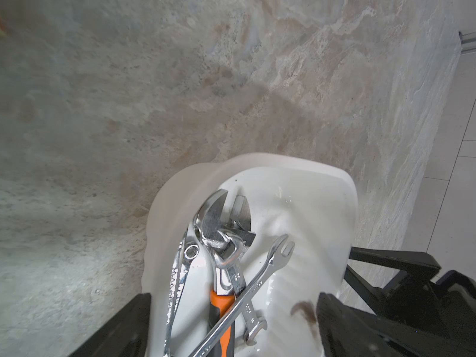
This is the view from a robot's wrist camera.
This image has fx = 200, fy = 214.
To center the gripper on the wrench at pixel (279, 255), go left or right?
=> right
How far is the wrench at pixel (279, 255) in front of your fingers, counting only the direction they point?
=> 0.071 meters
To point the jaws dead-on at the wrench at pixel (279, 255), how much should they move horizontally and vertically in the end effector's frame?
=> 0.036 meters to the right, 0.049 meters down
